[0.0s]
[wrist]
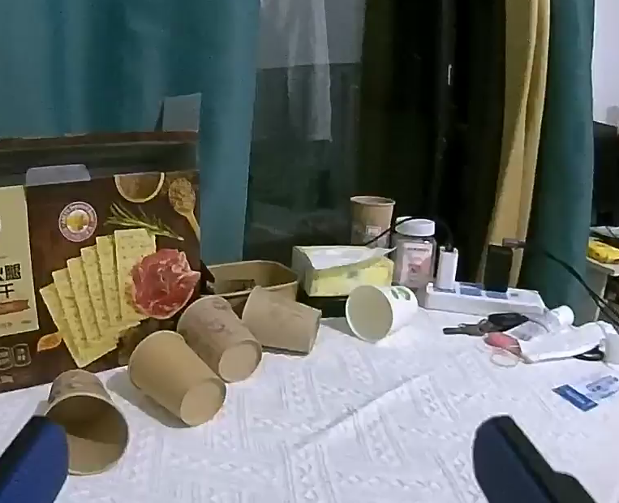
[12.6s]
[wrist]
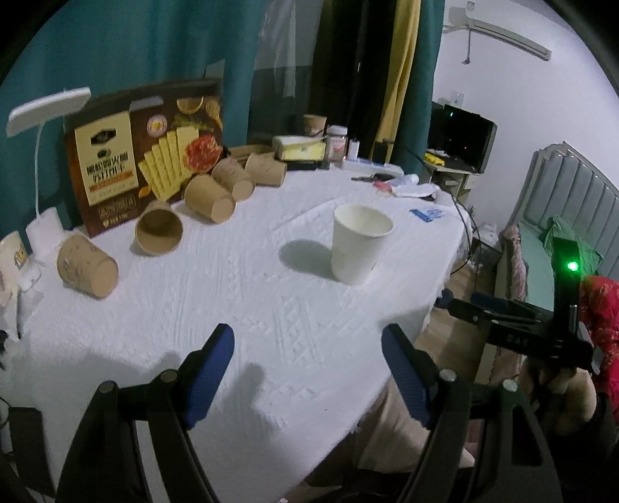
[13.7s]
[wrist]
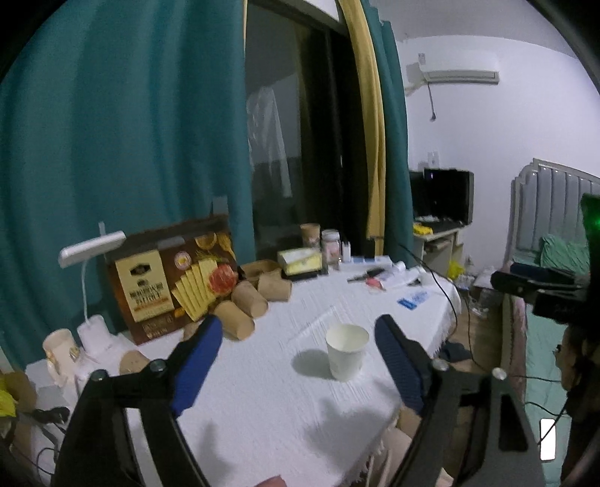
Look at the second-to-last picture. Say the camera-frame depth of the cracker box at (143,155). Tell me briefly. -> Estimated at 33.7 cm.
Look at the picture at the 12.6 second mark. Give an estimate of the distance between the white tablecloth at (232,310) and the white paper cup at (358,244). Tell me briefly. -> Approximately 15.6 cm.
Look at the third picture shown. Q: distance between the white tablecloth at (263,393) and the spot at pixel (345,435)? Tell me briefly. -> Somewhere around 15.7 cm.
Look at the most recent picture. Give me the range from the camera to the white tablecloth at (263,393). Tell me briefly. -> 34.0 cm or so.
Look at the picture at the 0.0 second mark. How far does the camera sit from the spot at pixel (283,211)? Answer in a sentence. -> The camera is 158.4 cm from the spot at pixel (283,211).
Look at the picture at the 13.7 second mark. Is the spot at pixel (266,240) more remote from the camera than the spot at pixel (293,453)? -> Yes.
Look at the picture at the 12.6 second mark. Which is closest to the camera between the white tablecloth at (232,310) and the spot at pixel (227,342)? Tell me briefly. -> Should be the spot at pixel (227,342).
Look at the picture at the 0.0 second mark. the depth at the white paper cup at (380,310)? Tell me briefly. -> 63.6 cm or so.
